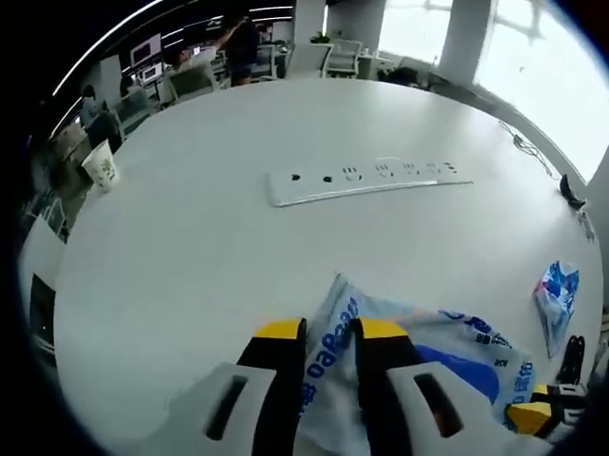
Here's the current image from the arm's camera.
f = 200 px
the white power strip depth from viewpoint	201 mm
